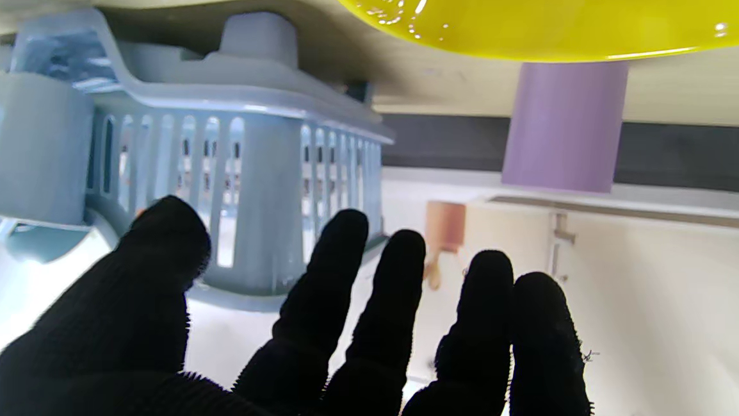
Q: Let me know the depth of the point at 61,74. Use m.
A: The range from the camera to the point at 61,74 is 0.343 meters.
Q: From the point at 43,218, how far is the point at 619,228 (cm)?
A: A straight line from the point at 43,218 to the point at 619,228 would be 67.9 centimeters long.
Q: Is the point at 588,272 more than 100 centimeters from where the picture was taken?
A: no
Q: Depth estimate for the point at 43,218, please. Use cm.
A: The depth of the point at 43,218 is 22.2 centimeters.
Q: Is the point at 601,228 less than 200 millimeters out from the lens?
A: no
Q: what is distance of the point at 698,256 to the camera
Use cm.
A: The z-distance from the camera to the point at 698,256 is 51.5 centimeters.
